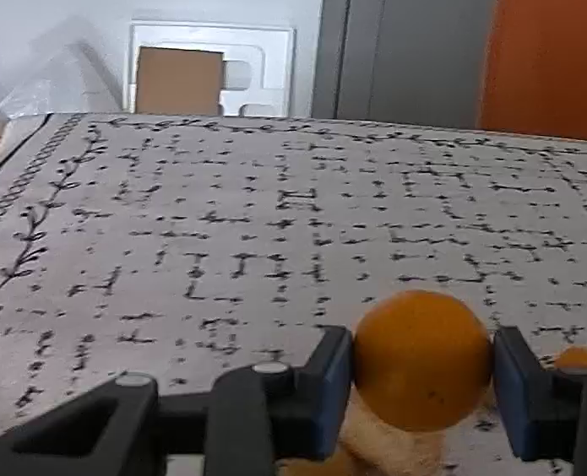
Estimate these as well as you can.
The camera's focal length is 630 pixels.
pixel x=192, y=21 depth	1675 mm
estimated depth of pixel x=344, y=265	353 mm
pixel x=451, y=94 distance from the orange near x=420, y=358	1751 mm
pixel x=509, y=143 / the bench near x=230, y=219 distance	281 mm
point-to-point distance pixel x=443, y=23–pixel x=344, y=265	1504 mm
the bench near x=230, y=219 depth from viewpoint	392 mm
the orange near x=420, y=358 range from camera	138 mm
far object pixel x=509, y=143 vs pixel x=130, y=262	pixel x=509, y=143
